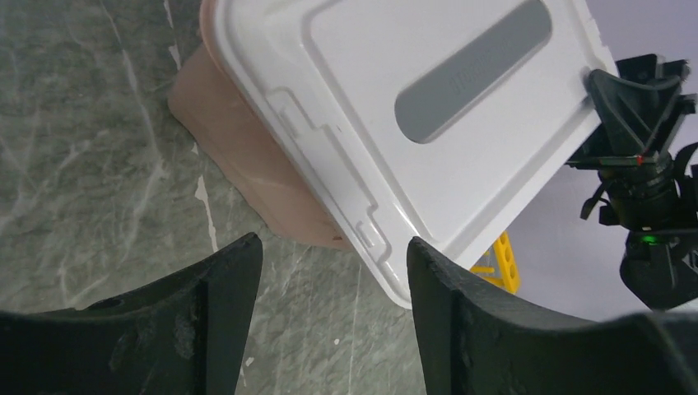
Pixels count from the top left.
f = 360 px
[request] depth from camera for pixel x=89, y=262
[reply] 0.248 m
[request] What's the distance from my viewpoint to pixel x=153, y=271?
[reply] 0.277 m
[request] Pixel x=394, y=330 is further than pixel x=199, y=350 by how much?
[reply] 0.399 m
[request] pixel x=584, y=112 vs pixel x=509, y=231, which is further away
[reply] Pixel x=509, y=231
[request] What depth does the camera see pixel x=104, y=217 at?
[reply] 0.257 m
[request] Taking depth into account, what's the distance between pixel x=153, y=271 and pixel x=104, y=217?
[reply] 0.054 m
